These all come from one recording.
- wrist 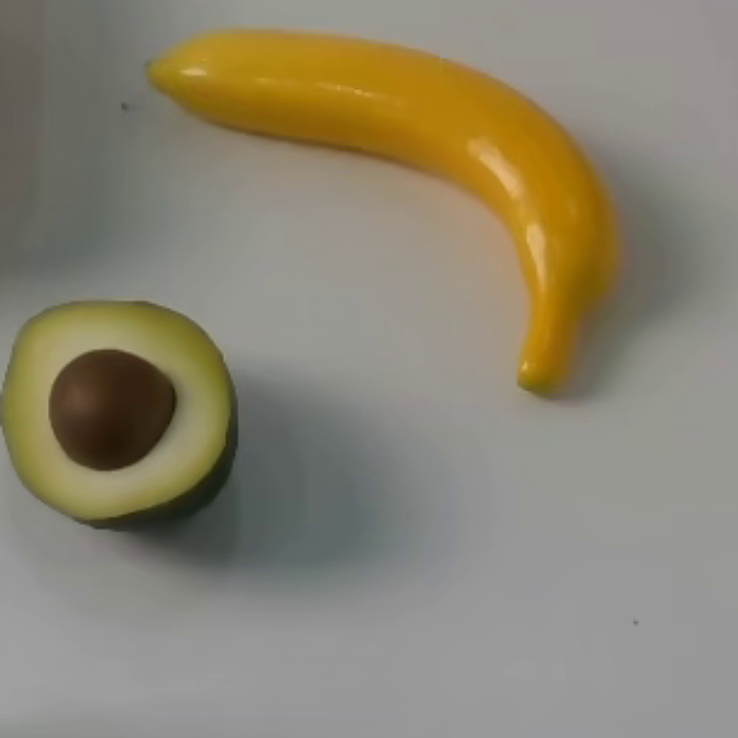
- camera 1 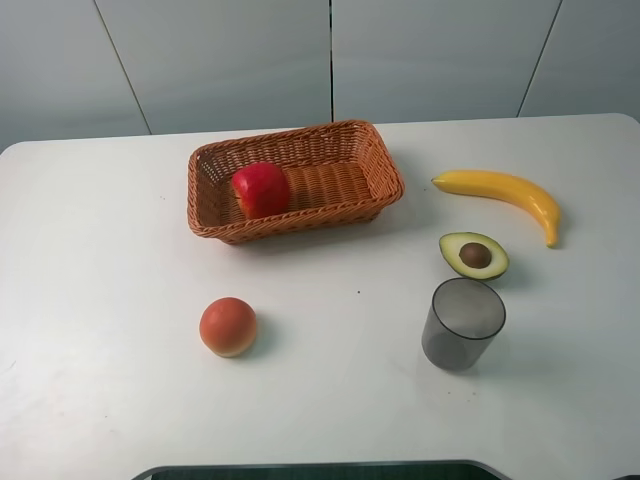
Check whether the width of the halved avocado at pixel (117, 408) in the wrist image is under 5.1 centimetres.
Nope.
